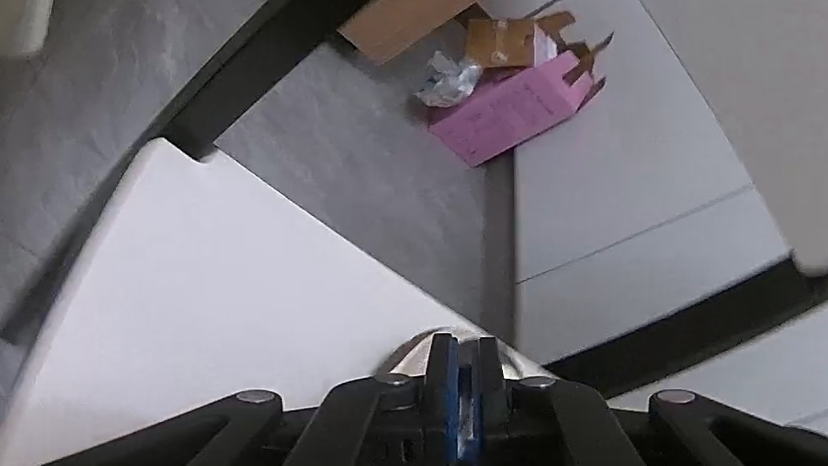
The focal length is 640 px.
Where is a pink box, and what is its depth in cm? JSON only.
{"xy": [516, 106], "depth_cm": 114.2}
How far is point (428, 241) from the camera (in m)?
1.082
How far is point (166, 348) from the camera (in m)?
0.214
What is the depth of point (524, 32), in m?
1.146
